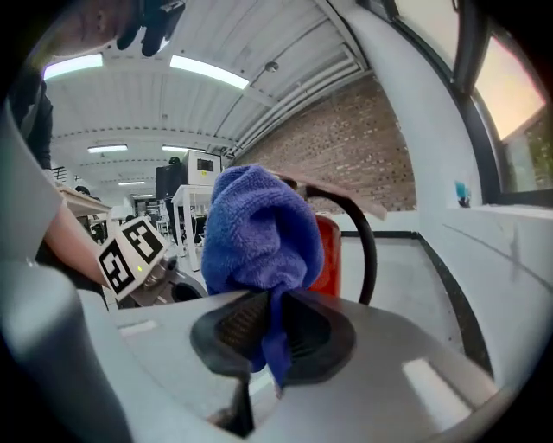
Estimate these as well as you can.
How far away does the surface at (225,109) sit from the point where this was shot (m)? Just the number.

2.28

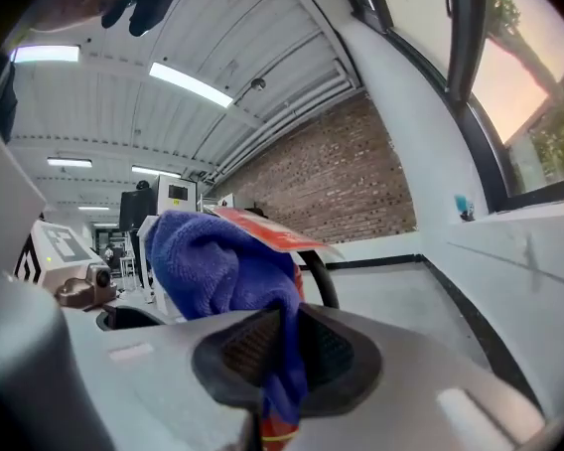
How far away does the surface at (188,152) sit from the point where this was shot (m)? Just the number.

3.13

